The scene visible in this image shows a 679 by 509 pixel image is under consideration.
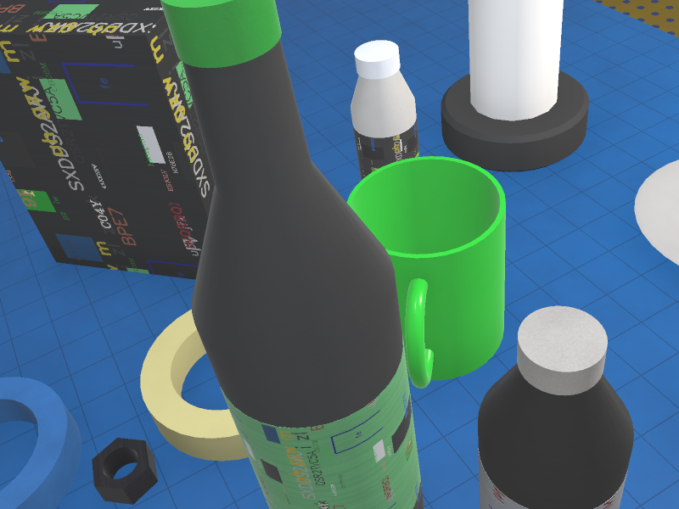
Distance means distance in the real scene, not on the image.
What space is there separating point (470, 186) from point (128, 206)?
24.0cm

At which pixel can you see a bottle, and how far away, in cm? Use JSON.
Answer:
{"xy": [382, 109], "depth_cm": 51.1}

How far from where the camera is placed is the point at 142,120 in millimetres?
465

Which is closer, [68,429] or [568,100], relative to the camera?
[68,429]

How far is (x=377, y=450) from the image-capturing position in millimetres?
296

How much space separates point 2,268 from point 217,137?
45.9 centimetres

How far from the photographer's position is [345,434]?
27.9 centimetres

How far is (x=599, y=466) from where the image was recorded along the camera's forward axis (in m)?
0.271

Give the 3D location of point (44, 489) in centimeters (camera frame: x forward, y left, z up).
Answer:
(42.3, 16.7, -13.4)

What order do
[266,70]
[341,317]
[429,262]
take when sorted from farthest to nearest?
[429,262]
[341,317]
[266,70]

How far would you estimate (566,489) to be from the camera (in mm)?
272

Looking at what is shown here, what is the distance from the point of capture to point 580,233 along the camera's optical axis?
21.31 inches

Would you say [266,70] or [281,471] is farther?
[281,471]

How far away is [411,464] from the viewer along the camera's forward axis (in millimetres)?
332

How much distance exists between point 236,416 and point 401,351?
2.72 inches

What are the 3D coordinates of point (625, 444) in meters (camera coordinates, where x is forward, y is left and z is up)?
(0.278, -0.107, -0.071)

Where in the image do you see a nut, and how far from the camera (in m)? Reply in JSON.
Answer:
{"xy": [117, 460], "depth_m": 0.444}

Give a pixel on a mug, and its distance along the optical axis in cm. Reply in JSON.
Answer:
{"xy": [448, 280], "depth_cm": 40.5}

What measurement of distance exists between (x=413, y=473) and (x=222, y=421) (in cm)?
13.9

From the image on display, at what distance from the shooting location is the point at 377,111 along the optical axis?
0.512m
